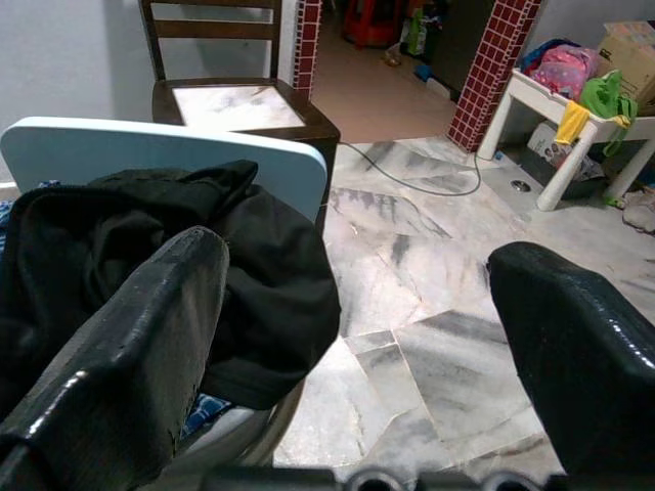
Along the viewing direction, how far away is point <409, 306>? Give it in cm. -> 118.6
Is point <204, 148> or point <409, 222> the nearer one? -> point <204, 148>
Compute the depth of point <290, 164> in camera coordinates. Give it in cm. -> 50.6
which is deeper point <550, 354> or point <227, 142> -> point <227, 142>
